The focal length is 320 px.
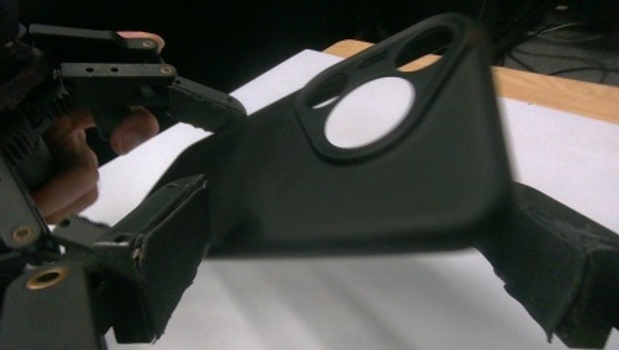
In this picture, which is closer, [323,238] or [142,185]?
[323,238]

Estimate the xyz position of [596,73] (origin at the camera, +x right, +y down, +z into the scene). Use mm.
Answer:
(1197, -423, 1308)

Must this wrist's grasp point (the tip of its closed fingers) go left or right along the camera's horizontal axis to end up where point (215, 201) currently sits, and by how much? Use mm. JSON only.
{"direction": "left", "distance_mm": 43}

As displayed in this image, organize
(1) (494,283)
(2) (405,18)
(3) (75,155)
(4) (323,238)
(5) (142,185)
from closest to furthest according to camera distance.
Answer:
(4) (323,238)
(3) (75,155)
(1) (494,283)
(5) (142,185)
(2) (405,18)

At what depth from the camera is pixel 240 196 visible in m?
0.101

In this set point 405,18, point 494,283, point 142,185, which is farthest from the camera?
point 405,18

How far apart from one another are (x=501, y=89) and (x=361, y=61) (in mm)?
393

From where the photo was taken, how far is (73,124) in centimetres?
16.5

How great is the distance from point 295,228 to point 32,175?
148 mm

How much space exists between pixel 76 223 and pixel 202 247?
0.123 ft

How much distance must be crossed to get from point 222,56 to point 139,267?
115.6 cm

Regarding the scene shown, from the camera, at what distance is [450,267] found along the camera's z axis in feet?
0.773

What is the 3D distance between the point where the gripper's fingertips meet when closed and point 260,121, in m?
0.050

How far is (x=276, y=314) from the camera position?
0.797 feet

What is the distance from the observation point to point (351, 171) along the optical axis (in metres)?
0.073

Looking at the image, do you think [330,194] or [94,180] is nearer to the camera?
[330,194]

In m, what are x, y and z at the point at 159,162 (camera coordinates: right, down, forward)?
(-0.205, -0.018, 0.435)

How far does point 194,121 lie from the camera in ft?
0.561

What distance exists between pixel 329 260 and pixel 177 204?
193mm

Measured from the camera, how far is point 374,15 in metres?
1.415

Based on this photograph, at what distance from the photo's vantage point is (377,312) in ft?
0.739

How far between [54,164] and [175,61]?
953mm

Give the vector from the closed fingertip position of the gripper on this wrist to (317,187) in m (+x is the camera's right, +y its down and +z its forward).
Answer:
(-0.007, -0.005, -0.035)

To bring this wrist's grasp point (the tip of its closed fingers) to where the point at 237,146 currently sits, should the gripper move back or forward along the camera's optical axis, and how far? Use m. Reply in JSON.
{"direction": "forward", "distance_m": 0.027}

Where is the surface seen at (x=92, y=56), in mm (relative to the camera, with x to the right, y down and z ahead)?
(-102, -57, 149)

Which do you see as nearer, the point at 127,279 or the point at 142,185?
the point at 127,279

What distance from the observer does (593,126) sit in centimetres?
29.9
